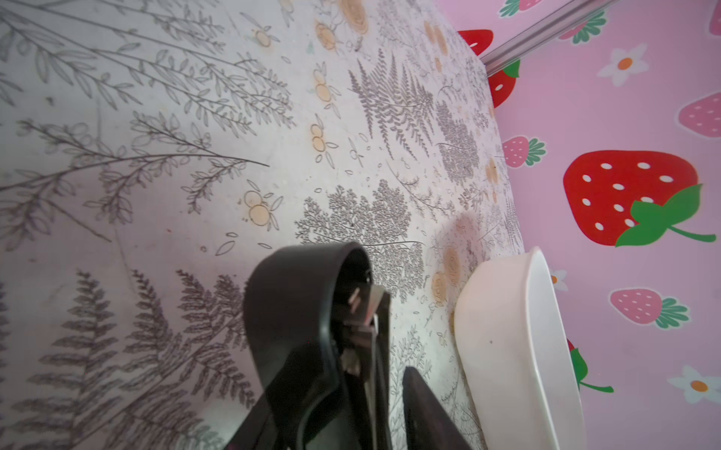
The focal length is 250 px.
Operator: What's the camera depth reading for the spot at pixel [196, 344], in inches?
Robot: around 3.8 inches
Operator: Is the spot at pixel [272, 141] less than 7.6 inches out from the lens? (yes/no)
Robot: yes
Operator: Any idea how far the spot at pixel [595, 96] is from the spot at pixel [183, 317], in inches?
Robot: around 28.6 inches
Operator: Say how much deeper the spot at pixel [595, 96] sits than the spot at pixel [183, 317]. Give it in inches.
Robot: around 15.5 inches
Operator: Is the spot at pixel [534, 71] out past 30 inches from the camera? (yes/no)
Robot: no
